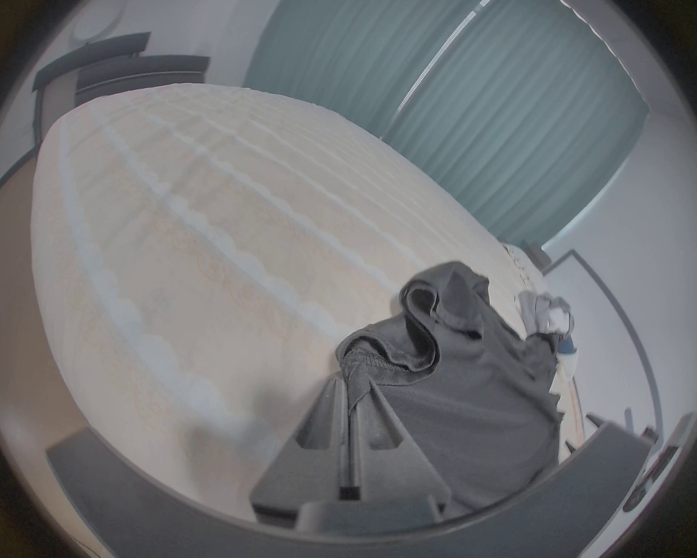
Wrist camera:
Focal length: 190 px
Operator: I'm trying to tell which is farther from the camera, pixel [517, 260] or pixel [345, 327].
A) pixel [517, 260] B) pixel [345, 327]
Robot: A)
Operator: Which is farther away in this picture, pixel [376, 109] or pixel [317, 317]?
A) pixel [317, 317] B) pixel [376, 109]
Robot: B)
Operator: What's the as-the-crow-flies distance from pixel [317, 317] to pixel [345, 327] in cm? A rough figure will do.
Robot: 2 centimeters
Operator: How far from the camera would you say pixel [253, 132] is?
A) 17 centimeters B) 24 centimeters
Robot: B)
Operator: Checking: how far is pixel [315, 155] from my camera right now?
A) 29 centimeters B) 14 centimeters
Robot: A)
